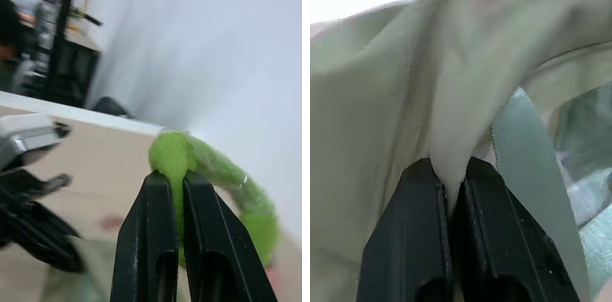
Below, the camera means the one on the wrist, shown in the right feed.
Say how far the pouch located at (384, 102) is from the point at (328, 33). About 1.5 inches, straight-line.
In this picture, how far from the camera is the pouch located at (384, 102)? I'd say 4.0 inches.
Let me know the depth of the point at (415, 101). I'd say 4.0 inches.
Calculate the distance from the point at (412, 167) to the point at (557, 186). Roughly 1.9 inches.
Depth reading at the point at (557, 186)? 4.4 inches from the camera.
